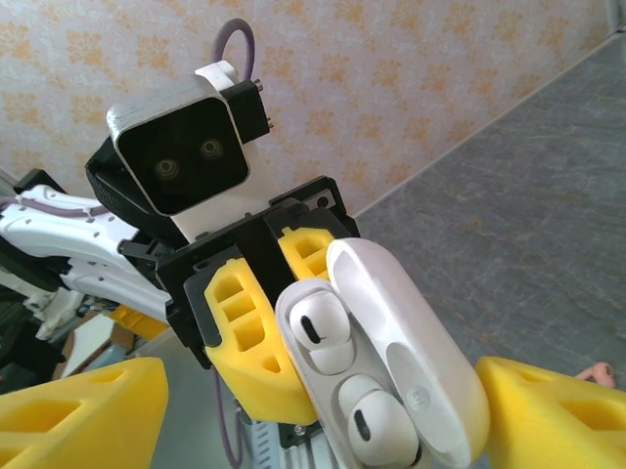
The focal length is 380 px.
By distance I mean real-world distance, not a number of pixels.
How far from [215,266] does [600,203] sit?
1.560ft

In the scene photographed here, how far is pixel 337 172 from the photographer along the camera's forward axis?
74.5 cm

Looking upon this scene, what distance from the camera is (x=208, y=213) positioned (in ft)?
0.582

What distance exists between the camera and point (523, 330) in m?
0.401

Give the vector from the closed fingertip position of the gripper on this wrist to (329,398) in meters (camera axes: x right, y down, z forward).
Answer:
(0.003, 0.008, 0.004)

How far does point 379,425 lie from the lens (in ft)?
0.290

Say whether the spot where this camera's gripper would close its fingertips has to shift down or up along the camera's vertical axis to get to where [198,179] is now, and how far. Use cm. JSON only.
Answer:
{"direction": "up", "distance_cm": 5.6}

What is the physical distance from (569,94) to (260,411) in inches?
26.98

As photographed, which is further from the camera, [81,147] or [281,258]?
[81,147]

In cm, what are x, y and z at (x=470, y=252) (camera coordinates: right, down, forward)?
(20.4, 2.8, 50.6)

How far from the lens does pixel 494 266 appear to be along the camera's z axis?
1.548 ft

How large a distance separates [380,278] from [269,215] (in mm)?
84

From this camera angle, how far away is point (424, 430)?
0.088m

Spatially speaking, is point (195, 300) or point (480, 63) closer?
point (195, 300)

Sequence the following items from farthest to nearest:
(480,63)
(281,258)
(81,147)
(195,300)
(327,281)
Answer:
(480,63) → (81,147) → (281,258) → (195,300) → (327,281)

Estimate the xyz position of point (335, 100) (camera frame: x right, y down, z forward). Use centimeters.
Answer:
(3.3, -23.0, 66.9)

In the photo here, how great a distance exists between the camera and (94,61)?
56.6cm

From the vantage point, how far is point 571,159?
50.9 centimetres

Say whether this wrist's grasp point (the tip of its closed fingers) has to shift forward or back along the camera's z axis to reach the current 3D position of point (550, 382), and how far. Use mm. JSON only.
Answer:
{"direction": "back", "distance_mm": 18}

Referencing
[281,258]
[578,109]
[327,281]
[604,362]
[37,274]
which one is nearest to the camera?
[327,281]

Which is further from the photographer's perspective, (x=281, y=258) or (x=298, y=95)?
(x=298, y=95)

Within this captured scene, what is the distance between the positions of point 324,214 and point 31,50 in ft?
2.024

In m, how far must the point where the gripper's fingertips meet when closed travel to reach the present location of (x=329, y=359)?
0.007

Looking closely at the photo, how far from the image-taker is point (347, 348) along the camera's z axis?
0.330 feet

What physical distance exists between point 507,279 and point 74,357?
95.1 cm

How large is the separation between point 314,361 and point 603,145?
563mm

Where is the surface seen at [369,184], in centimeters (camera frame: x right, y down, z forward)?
(10.5, -9.5, 77.1)
